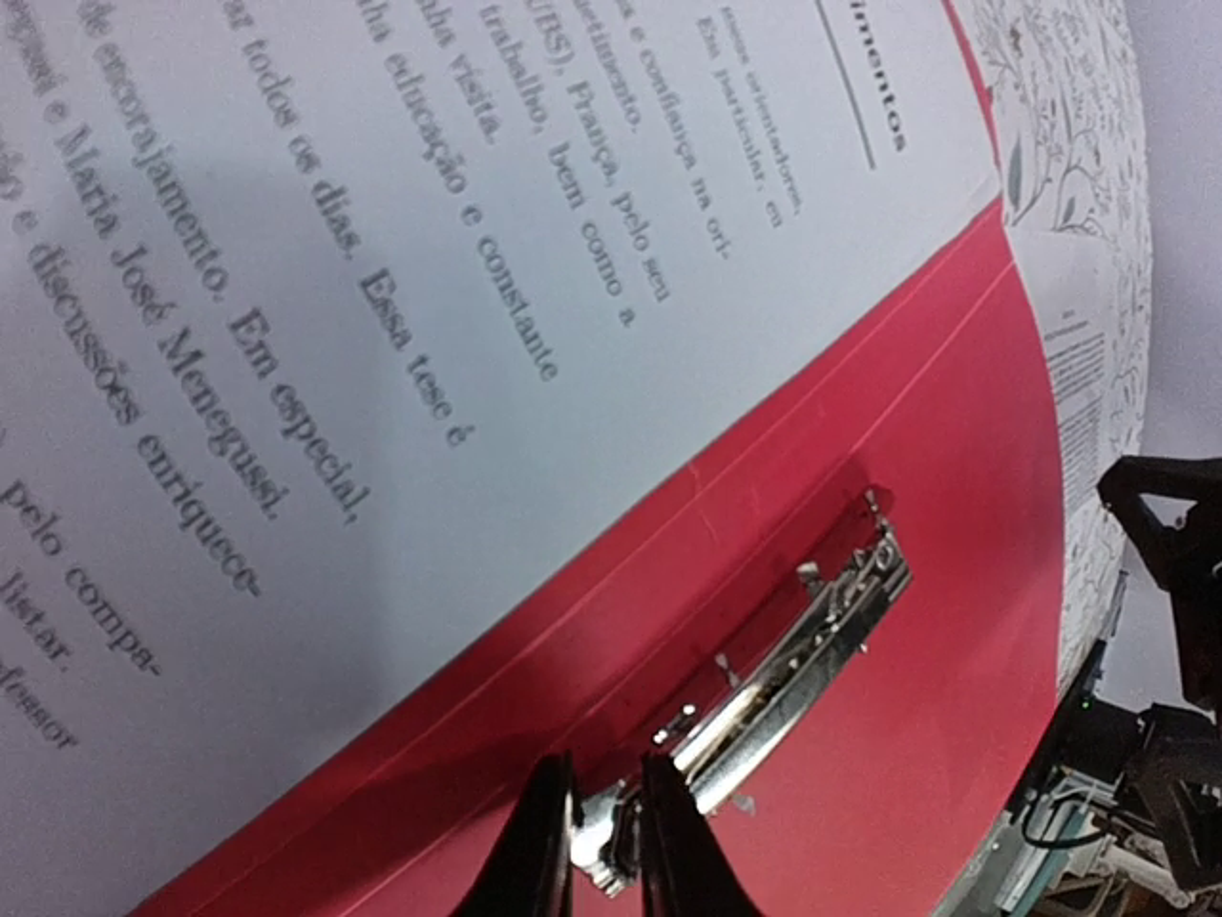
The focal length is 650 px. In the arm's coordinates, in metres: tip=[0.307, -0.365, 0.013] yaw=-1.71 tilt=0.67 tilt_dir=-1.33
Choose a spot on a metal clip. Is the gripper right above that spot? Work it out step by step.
Metal clip: at (718, 753)
Where the gripper would land: (582, 757)
Gap right in the picture ≈ 0.025 m
Gap up in the picture ≈ -0.008 m
Picture right, in the arm's axes = (cos(yaw), sin(yaw)) = (cos(-1.71), sin(-1.71)) = (-0.139, -0.990)
Picture up, in the arm's axes = (-sin(yaw), cos(yaw)) = (0.990, -0.139)
Move = gap right · picture right + gap up · picture up = 0.025 · (-0.139, -0.990) + (-0.008) · (0.990, -0.139) = (-0.011, -0.024) m
Target = tip + move = (0.307, -0.365) + (-0.011, -0.024) = (0.296, -0.389) m
Length of the move = √((-0.011)² + (-0.024)²) = 0.026 m
Lined up (within 0.02 m)? 0.026 ≥ 0.02, so no
